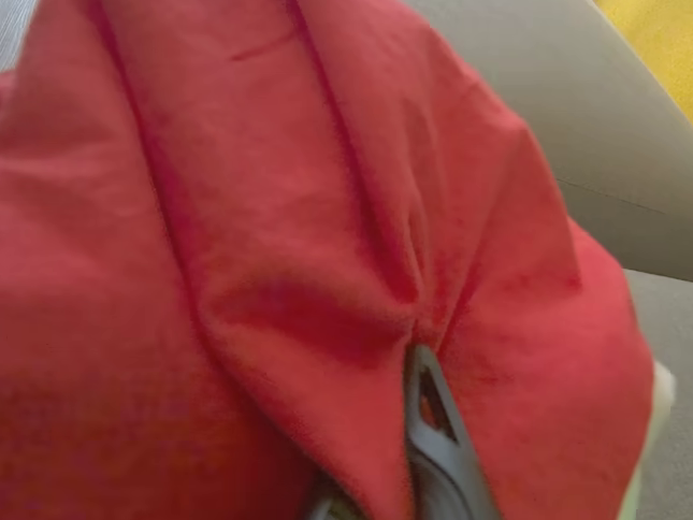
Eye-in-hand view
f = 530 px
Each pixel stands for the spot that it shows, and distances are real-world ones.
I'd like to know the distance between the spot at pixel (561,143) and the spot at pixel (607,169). Roughly 6.3 cm.
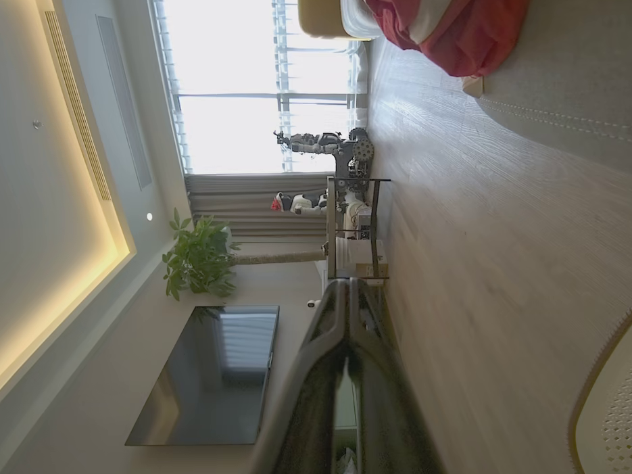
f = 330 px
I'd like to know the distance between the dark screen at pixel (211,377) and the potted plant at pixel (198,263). Roughly 153.9 cm.
